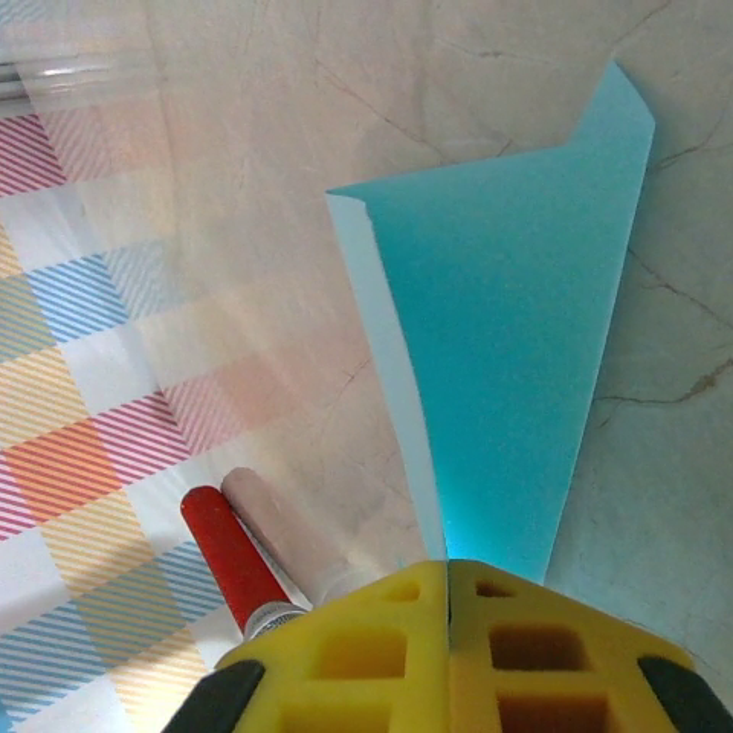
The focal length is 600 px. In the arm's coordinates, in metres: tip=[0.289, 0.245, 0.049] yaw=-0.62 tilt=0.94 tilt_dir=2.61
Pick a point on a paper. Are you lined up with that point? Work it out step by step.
Paper: at (484, 266)
Going straight down, the gripper lands at: (612, 491)
Error right in the image ≈ -0.016 m
Error up in the image ≈ 0.045 m
Image right, in the arm's axes = (cos(yaw), sin(yaw)) = (cos(-0.62), sin(-0.62)) = (0.814, -0.581)
Image up, in the arm's axes = (-sin(yaw), cos(yaw)) = (0.581, 0.814)
Move = error right × image right + error up × image up = -0.016 × (0.814, -0.581) + 0.045 × (0.581, 0.814) = (0.013, 0.046) m
Goal = tip + move = (0.289, 0.245) + (0.013, 0.046) = (0.302, 0.291) m
Distance to move = √(0.013² + 0.046²) = 0.048 m
Lined up (within 0.02 m)? 0.048 ≥ 0.02, so no
